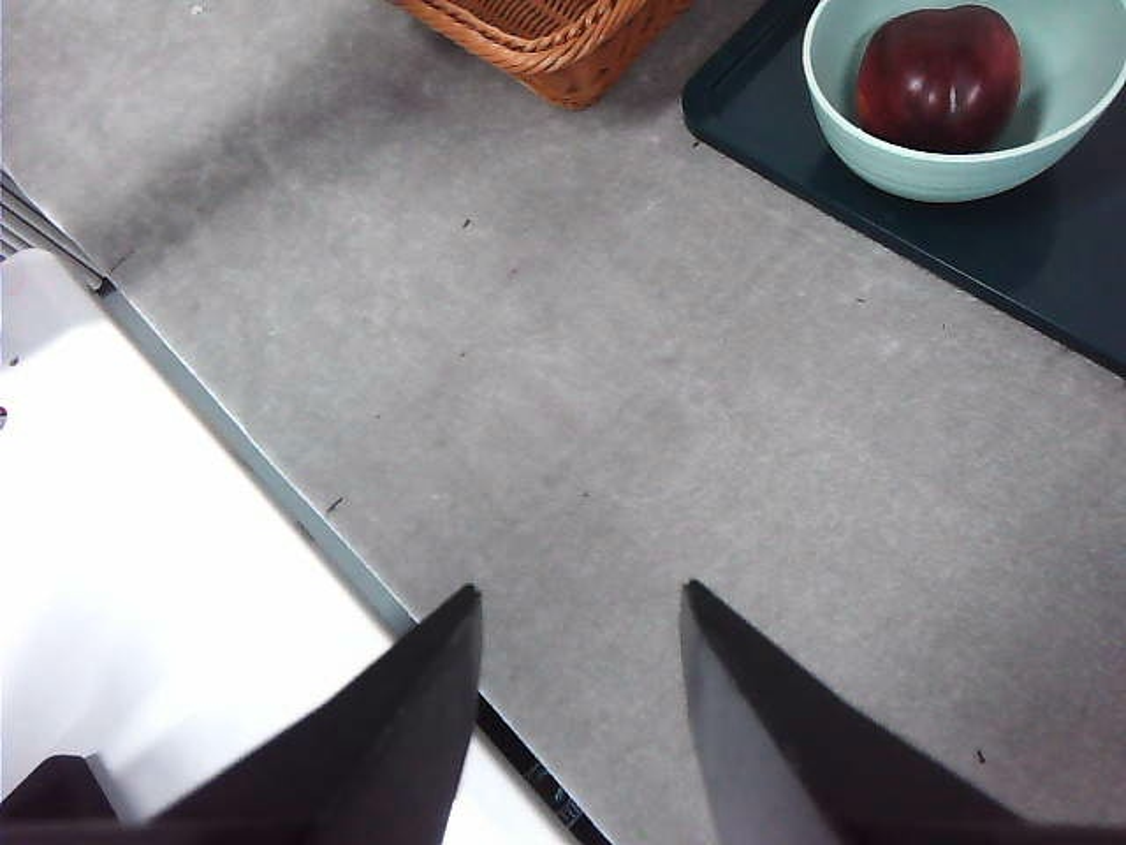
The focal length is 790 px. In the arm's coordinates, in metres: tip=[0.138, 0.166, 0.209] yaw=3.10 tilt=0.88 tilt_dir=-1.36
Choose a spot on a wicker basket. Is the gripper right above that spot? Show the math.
Wicker basket: pixel (569, 48)
Spot straight below the gripper: (723, 737)
Error right in the picture ≈ -0.040 m
Error up in the picture ≈ 0.278 m
Picture right, in the arm's axes = (cos(yaw), sin(yaw)) = (cos(3.10), sin(3.10)) = (-0.999, 0.042)
Picture up, in the arm's axes = (-sin(yaw), cos(yaw)) = (-0.042, -0.999)
Move = error right × picture right + error up × picture up = -0.040 × (-0.999, 0.042) + 0.278 × (-0.042, -0.999) = (0.028, -0.279) m
Goal = tip + move = (0.138, 0.166) + (0.028, -0.279) = (0.166, -0.113) m
Length of the move = √(0.028² + (-0.279)²) = 0.280 m
Lined up (within 0.02 m)? 0.280 ≥ 0.02, so no
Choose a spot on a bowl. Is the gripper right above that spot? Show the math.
Bowl: pixel (1074, 43)
Spot straight below the gripper: (723, 737)
Error right in the picture ≈ 0.163 m
Error up in the picture ≈ 0.252 m
Picture right, in the arm's axes = (cos(yaw), sin(yaw)) = (cos(3.10), sin(3.10)) = (-0.999, 0.042)
Picture up, in the arm's axes = (-sin(yaw), cos(yaw)) = (-0.042, -0.999)
Move = error right × picture right + error up × picture up = 0.163 × (-0.999, 0.042) + 0.252 × (-0.042, -0.999) = (-0.173, -0.245) m
Goal = tip + move = (0.138, 0.166) + (-0.173, -0.245) = (-0.035, -0.079) m
Length of the move = √((-0.173)² + (-0.245)²) = 0.300 m
Lined up (within 0.02 m)? 0.300 ≥ 0.02, so no
